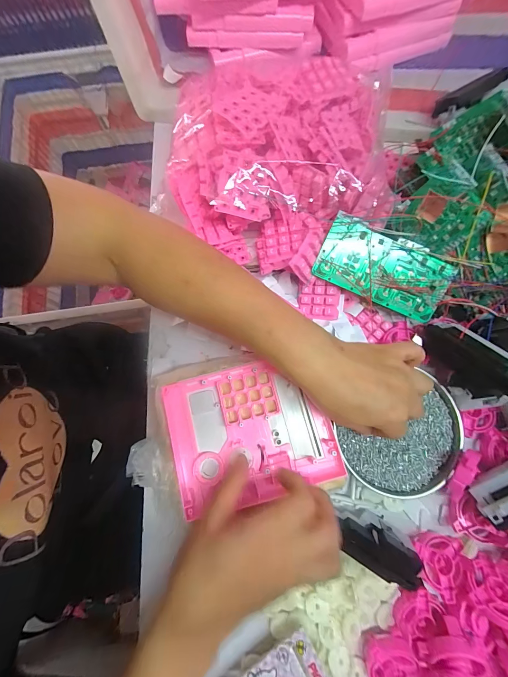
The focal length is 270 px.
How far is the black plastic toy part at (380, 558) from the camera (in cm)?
26.7
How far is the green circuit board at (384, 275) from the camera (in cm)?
30.9
